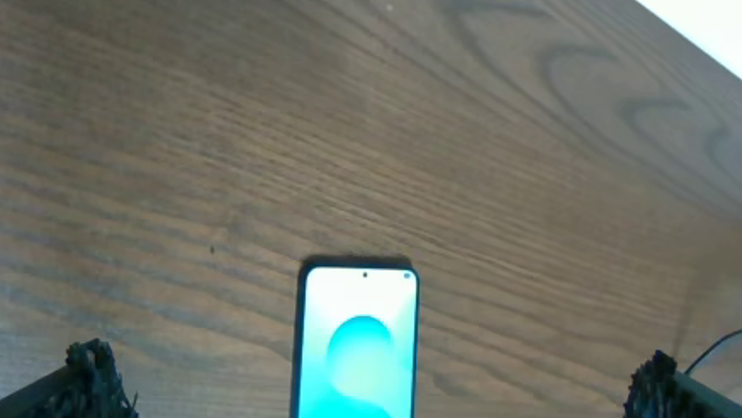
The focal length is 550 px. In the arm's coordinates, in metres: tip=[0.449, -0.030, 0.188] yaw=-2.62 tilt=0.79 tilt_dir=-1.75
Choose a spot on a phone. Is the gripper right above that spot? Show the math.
Phone: pixel (357, 320)
Spot straight below the gripper: (144, 311)
Offset right in the picture ~ 0.110 m
Offset up in the picture ~ -0.008 m
Picture right, in the arm's axes = (cos(yaw), sin(yaw)) = (cos(-2.62), sin(-2.62)) = (-0.867, -0.498)
Picture up, in the arm's axes = (-sin(yaw), cos(yaw)) = (0.498, -0.867)
Move = offset right * picture right + offset up * picture up = 0.110 * (-0.867, -0.498) + (-0.008) * (0.498, -0.867) = (-0.099, -0.048) m
Target = tip + move = (0.449, -0.030) + (-0.099, -0.048) = (0.350, -0.078) m
Length of the move = sqrt((-0.099)**2 + (-0.048)**2) = 0.110 m
Lined up (within 0.02 m)? 0.110 >= 0.02, so no
